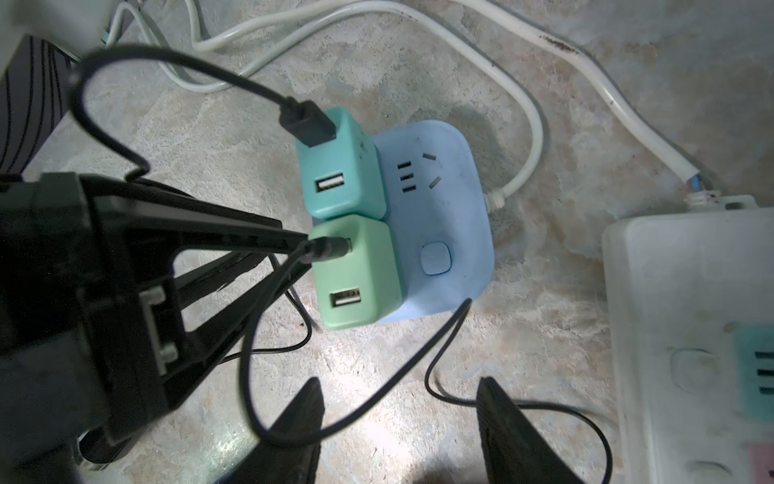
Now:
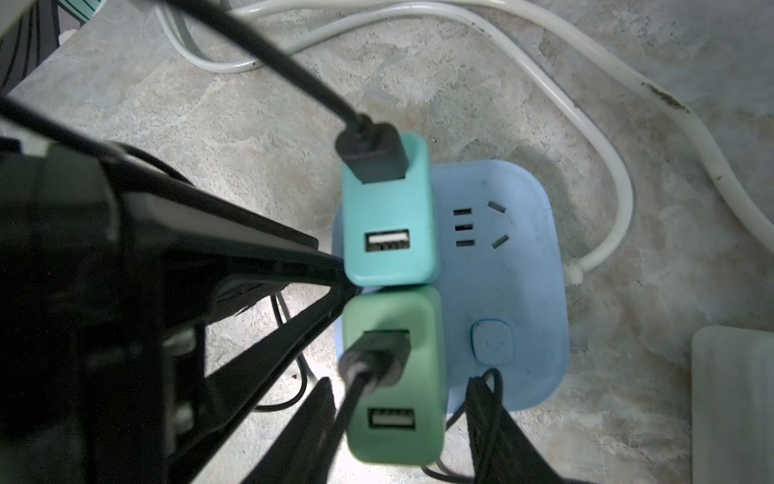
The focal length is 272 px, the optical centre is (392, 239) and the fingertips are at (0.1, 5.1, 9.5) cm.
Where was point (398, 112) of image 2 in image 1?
[355, 98]
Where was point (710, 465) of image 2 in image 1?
[616, 327]
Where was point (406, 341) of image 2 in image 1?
[345, 242]
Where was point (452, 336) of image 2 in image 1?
[405, 259]
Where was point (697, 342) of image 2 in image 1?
[603, 236]
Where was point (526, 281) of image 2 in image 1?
[456, 209]
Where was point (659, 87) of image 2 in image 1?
[553, 37]
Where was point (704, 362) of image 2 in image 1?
[607, 250]
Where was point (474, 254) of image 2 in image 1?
[416, 195]
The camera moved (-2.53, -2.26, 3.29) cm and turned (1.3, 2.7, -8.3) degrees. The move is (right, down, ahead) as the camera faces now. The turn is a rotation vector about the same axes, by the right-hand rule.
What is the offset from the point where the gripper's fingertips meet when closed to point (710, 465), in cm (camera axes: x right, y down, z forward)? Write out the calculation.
In image 1: (616, 327)
Lens distortion: small
With the camera's turn undone = (616, 327) rotated by (-1.3, -2.7, 8.3) degrees = (582, 360)
Shift in x = 582 − 710 = -128 px
Pixels from centre = 582 − 392 = 190 px
Depth = (focal length × move right − pixels from centre × move ahead) ÷ shift = (272 × (-2.53) − 190 × 3.29) ÷ (-128) = (-688.16 − 625.1) ÷ (-128) = -1313.26 ÷ (-128) = 10.3 cm
Right of the camera ≈ 12.1 cm
Down from the camera ≈ 8.1 cm
Offset = (right, down, depth) − fingertips = (12.1, 8.1, 10.3) − (0.1, 5.1, 9.5) = (12.0, 3.0, 0.8) cm
Would closing now pinch that exact spot? no
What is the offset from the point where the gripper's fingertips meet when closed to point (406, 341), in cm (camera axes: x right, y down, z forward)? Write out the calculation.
In image 1: (345, 242)
Lens distortion: small
With the camera's turn undone = (345, 242) rotated by (-1.3, -2.7, 8.3) degrees = (331, 240)
Shift in y = 240 − 341 = -101 px
Pixels from centre = 240 − 239 = 1 px
Depth = (focal length × move down − pixels from centre × move ahead) ÷ shift = (272 × (-2.26) − 1 × 3.29) ÷ (-101) = (-614.72 − 3.29) ÷ (-101) = -618.01 ÷ (-101) = 6.1 cm
Right of the camera ≈ 0.3 cm
Down from the camera ≈ 2.1 cm
Offset = (right, down, depth) − fingertips = (0.3, 2.1, 6.1) − (0.1, 5.1, 9.5) = (0.2, -3.0, -3.4) cm
Would closing now pinch that exact spot? no
